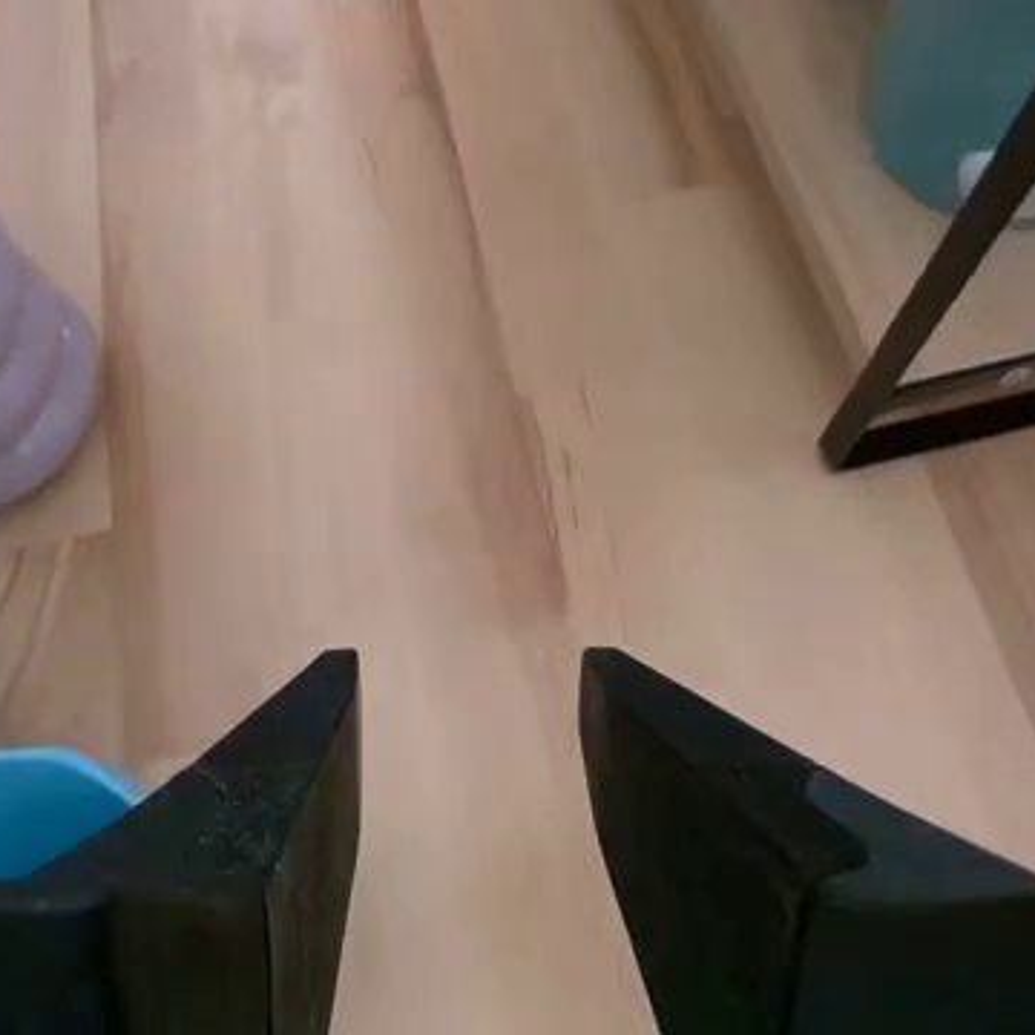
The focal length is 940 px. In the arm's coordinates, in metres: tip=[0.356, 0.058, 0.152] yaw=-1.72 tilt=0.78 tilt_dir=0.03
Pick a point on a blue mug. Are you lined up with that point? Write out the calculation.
Blue mug: at (964, 47)
Spot straight below the gripper: (540, 822)
Error right in the picture ≈ 0.111 m
Error up in the picture ≈ 0.161 m
Picture right, in the arm's axes = (cos(yaw), sin(yaw)) = (cos(-1.72), sin(-1.72)) = (-0.149, -0.989)
Picture up, in the arm's axes = (-sin(yaw), cos(yaw)) = (0.989, -0.149)
Move = error right · picture right + error up · picture up = 0.111 · (-0.149, -0.989) + 0.161 · (0.989, -0.149) = (0.143, -0.134) m
Goal = tip + move = (0.356, 0.058) + (0.143, -0.134) = (0.499, -0.076) m
Distance to move = √(0.143² + (-0.134)²) = 0.196 m
Lined up (within 0.02 m)? 0.196 ≥ 0.02, so no
